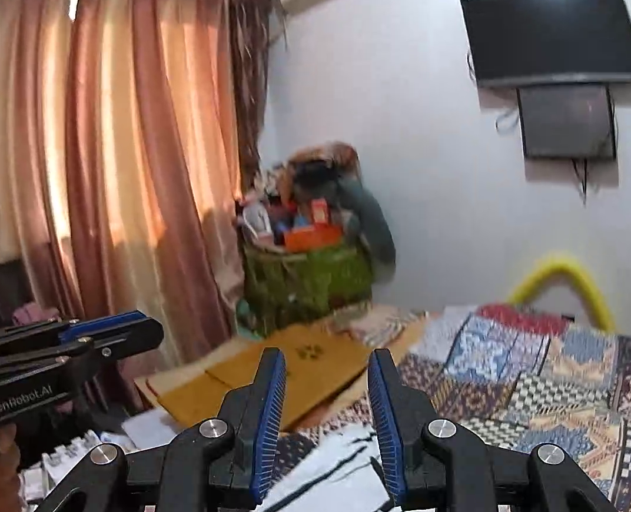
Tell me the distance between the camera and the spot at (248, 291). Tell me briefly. 202 cm.
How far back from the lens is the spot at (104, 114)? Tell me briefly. Around 145 cm.
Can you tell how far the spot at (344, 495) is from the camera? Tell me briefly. Roughly 39 cm from the viewpoint.
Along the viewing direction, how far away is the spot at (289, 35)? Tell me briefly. Estimated at 202 cm.
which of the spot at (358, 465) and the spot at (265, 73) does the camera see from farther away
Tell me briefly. The spot at (265, 73) is further.
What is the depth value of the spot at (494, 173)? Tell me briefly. I'd say 142 cm.
